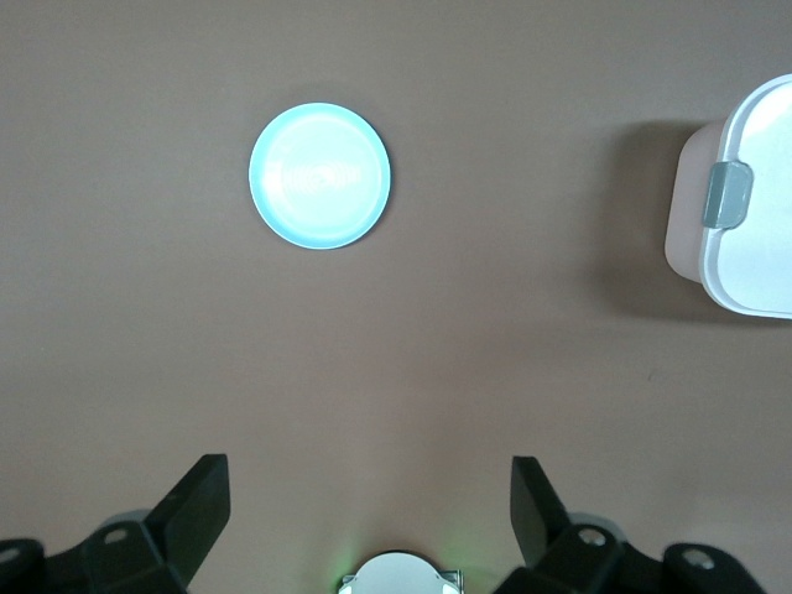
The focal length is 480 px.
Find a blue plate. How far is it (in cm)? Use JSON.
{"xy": [319, 167], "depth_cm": 63.0}
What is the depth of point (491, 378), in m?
0.68
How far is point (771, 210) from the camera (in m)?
0.48
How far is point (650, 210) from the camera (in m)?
0.63
